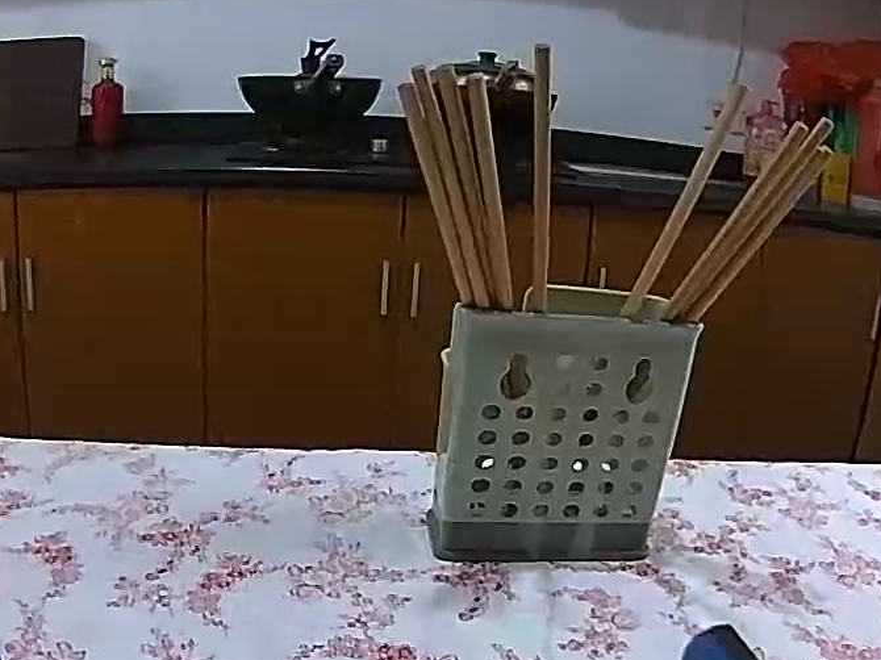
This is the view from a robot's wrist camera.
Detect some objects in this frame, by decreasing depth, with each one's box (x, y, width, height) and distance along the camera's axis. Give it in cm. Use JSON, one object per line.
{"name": "red bottle", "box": [89, 57, 36, 92], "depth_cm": 186.2}
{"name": "brown wooden cabinet", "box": [206, 191, 200, 257], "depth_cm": 155.6}
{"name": "brown wooden cabinet", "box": [17, 191, 187, 252], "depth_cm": 152.7}

